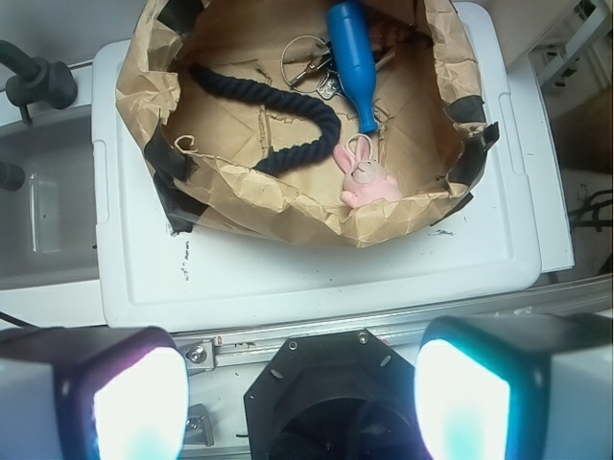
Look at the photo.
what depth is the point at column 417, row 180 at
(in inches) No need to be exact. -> 11 in
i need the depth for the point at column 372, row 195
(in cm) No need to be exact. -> 27 cm
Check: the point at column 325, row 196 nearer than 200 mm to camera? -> no
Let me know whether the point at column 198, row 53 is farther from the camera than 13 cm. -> yes
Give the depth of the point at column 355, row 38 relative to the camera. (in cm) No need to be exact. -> 28 cm
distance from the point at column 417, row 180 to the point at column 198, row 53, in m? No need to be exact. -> 0.25 m
